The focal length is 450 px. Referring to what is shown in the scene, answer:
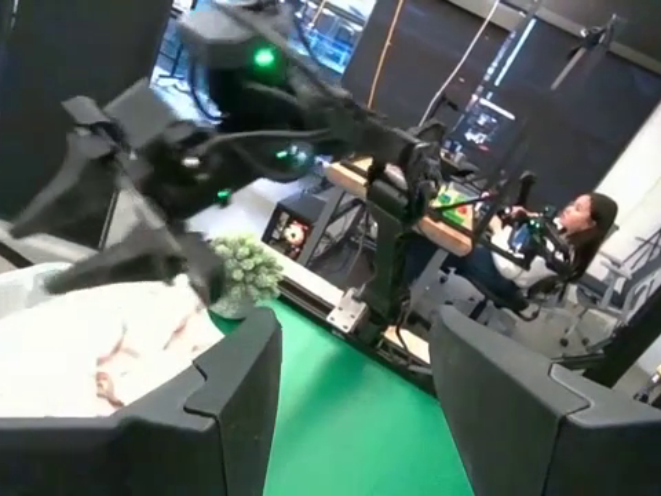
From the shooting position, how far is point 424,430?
2.453 feet

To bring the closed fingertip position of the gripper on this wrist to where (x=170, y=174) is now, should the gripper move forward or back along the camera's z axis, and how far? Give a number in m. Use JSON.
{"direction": "forward", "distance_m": 0.189}

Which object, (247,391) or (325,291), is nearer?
(247,391)

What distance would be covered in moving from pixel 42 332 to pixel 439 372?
42.3 cm

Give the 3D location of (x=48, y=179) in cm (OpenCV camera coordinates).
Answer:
(-123.7, -29.9, 189.7)

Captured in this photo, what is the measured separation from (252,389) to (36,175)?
7.339 ft

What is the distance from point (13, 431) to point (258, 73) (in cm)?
30.8

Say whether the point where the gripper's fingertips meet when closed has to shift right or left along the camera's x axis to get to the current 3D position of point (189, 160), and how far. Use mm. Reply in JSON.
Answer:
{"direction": "left", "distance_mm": 99}

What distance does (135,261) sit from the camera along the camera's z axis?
297 millimetres

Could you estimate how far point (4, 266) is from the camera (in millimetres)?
1776

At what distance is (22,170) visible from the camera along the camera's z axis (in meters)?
1.868

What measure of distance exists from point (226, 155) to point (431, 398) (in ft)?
2.223

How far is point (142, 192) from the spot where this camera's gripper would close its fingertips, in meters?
0.248

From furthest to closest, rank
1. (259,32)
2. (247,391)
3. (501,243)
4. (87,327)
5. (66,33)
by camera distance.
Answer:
1. (501,243)
2. (66,33)
3. (87,327)
4. (259,32)
5. (247,391)

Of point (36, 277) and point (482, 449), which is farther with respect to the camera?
point (36, 277)

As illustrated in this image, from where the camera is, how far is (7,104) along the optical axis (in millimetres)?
1731

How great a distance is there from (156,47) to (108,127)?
159.9 cm

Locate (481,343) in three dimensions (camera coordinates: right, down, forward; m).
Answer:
(0.027, 0.017, 0.082)

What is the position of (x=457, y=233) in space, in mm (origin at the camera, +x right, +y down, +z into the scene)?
(604, -68, 2152)

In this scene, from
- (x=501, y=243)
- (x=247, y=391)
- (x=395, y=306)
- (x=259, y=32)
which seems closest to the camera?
(x=247, y=391)

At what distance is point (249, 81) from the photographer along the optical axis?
0.310m

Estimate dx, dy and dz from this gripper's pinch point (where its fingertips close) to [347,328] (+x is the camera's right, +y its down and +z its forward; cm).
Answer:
(2.7, 13.9, 77.2)

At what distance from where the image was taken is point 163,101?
0.946 feet

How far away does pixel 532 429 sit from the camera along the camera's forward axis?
0.064m

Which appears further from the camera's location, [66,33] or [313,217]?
[313,217]

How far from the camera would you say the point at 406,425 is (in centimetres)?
73.6

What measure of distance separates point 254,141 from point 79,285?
157 millimetres
